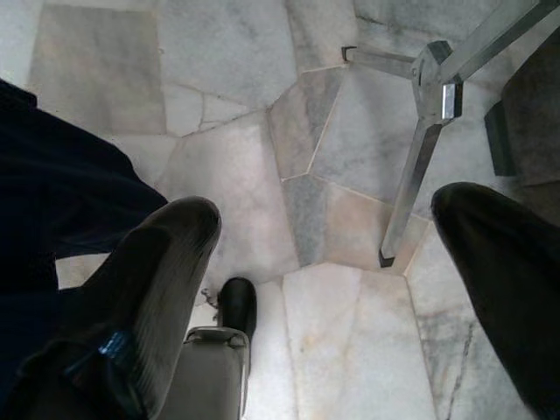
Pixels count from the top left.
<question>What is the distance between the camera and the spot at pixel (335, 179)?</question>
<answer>about 69.0 centimetres</answer>
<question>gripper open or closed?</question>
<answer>Open</answer>
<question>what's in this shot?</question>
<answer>Looking down past two dark gripper fingers at a pale, irregularly tiled stone floor, with a metal tripod-style stand at upper right, a black shoe near the bottom and dark blue fabric on the left.</answer>
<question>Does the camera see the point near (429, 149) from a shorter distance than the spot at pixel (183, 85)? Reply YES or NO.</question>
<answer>YES</answer>
